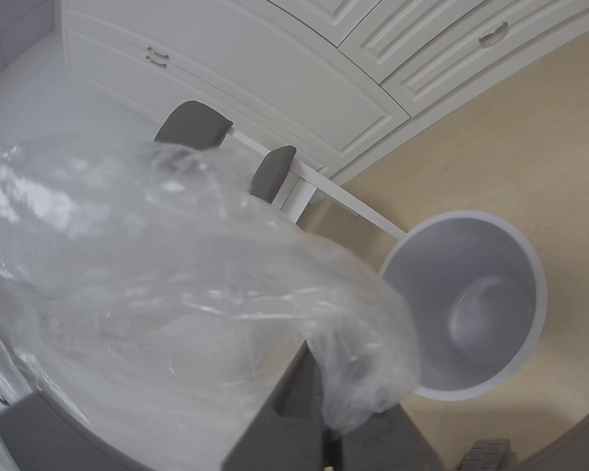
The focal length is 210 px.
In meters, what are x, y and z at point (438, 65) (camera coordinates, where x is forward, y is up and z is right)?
(0.444, 0.528, 0.427)

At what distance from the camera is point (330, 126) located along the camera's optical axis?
2.585ft

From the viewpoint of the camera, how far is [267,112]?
2.622ft

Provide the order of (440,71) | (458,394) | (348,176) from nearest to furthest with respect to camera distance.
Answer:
(458,394) → (440,71) → (348,176)

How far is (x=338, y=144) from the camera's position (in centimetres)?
85.9

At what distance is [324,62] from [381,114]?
10.91 inches

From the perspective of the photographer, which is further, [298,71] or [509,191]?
[298,71]

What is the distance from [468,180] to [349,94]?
0.494m

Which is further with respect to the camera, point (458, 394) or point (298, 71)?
point (298, 71)

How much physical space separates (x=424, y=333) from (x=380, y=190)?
0.601 meters

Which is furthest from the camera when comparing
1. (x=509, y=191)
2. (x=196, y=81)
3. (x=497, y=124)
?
(x=196, y=81)

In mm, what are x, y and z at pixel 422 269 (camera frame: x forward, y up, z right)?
(310, -58, 209)

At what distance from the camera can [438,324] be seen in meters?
0.341

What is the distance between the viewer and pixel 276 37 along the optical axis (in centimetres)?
52.3

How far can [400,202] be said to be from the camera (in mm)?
657

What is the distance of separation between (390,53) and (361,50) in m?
0.090

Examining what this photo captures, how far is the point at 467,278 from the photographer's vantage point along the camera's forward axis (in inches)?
12.58

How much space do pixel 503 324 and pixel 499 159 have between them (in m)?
0.404

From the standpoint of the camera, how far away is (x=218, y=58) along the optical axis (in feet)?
2.046

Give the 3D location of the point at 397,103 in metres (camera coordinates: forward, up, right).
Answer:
(0.613, 0.469, 0.351)

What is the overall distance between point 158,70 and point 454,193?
1214 millimetres

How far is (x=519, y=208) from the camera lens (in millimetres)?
296

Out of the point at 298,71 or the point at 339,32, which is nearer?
the point at 339,32
